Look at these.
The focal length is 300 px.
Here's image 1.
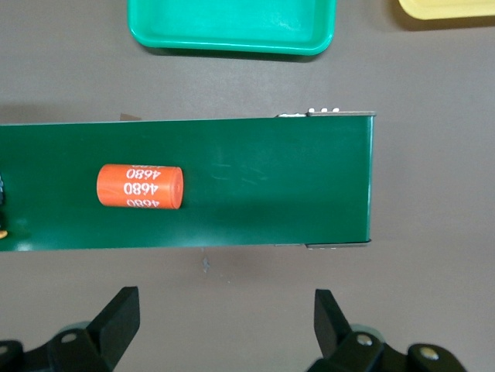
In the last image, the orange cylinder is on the left.
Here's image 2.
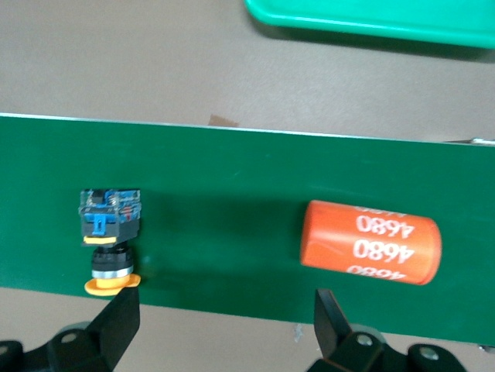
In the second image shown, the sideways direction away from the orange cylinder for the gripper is left.
